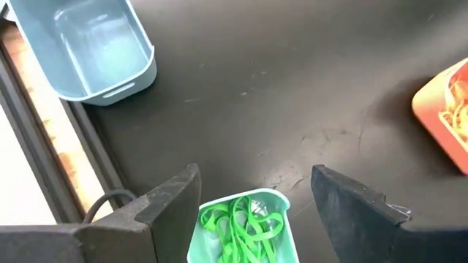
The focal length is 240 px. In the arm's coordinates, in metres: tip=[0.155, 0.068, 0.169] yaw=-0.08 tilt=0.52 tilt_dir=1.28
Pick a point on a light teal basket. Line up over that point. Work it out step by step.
Light teal basket: at (205, 249)
Going straight down, the gripper lands at: (227, 173)
Gap right in the image ≈ -0.024 m
Gap up in the image ≈ -0.081 m
Image right, in the arm's axes = (cos(yaw), sin(yaw)) = (cos(-0.08), sin(-0.08)) = (0.997, -0.080)
Image up, in the arm's axes = (-sin(yaw), cos(yaw)) = (0.080, 0.997)
Move = gap right × image right + gap up × image up = -0.024 × (0.997, -0.080) + (-0.081) × (0.080, 0.997) = (-0.030, -0.079) m
Goal = tip + move = (0.155, 0.068) + (-0.030, -0.079) = (0.125, -0.011) m
Distance to move = √((-0.030)² + (-0.079)²) = 0.085 m
Lined up before the move (within 0.02 m)? 0.085 ≥ 0.02, so no
